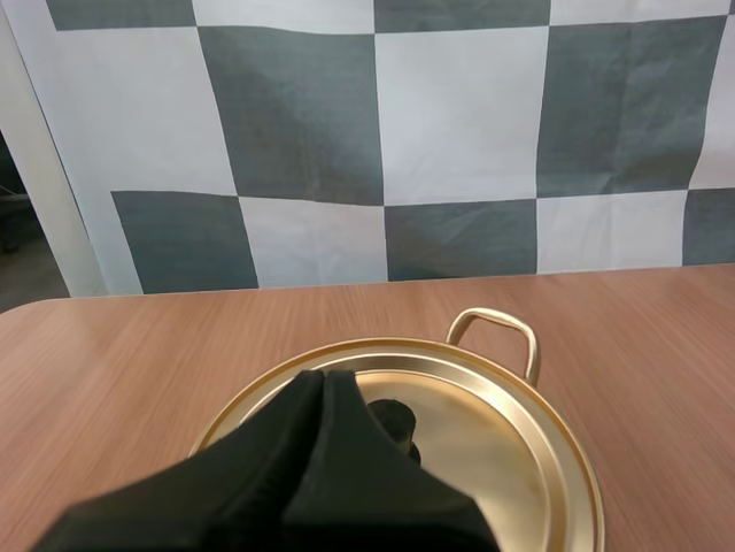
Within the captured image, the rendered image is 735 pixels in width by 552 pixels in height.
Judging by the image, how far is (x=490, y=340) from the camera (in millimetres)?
371

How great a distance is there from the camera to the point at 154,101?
43.0 cm

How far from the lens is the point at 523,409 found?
0.695ft

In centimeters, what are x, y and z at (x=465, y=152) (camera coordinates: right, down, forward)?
(8.7, -11.9, 43.3)

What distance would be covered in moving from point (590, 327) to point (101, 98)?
509 mm

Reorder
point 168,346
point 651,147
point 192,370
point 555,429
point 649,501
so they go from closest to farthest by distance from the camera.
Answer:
point 555,429 → point 649,501 → point 192,370 → point 168,346 → point 651,147

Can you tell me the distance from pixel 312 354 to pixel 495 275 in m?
0.27

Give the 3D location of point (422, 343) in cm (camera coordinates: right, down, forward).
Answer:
(2.6, 3.9, 25.5)

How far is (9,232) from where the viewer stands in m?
2.58

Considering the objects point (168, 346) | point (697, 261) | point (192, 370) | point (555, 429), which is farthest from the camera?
point (697, 261)

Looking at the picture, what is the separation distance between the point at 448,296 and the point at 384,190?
0.397 ft

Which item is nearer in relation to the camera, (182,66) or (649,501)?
(649,501)

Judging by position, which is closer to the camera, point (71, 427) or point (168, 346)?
point (71, 427)

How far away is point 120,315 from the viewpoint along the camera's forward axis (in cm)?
42.7

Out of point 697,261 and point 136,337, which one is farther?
point 697,261

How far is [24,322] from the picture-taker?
42.4cm

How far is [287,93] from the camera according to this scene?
0.41 meters

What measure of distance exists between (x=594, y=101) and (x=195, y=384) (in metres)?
0.43

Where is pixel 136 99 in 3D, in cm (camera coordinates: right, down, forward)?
(-23.4, -17.2, 43.3)

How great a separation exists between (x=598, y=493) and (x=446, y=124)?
1.115 ft

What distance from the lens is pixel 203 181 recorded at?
464 millimetres

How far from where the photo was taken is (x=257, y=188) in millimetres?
457

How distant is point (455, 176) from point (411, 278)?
11.3 cm
